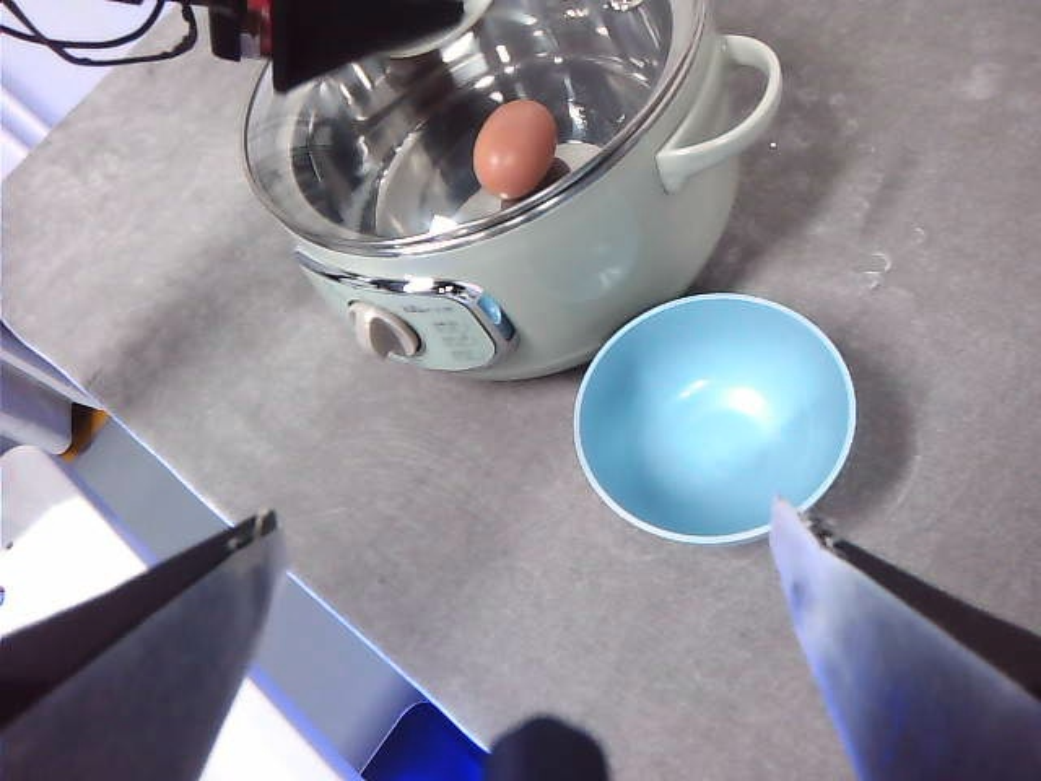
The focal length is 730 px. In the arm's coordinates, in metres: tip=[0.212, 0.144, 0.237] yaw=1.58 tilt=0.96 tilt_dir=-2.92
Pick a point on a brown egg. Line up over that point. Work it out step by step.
Brown egg: at (516, 147)
Spot straight below the gripper: (676, 719)
Offset right in the picture ≈ -0.049 m
Offset up in the picture ≈ 0.269 m
Picture right, in the arm's axes = (cos(yaw), sin(yaw)) = (cos(1.58), sin(1.58)) = (-0.009, 1.000)
Picture up, in the arm's axes = (-sin(yaw), cos(yaw)) = (-1.000, -0.009)
Move = offset right · picture right + offset up · picture up = -0.049 · (-0.009, 1.000) + 0.269 · (-1.000, -0.009) = (-0.269, -0.051) m
Target = tip + move = (0.212, 0.144) + (-0.269, -0.051) = (-0.057, 0.093) m
Length of the move = √((-0.269)² + (-0.051)²) = 0.274 m
Lined up already (within 0.02 m)? 0.274 ≥ 0.02, so no
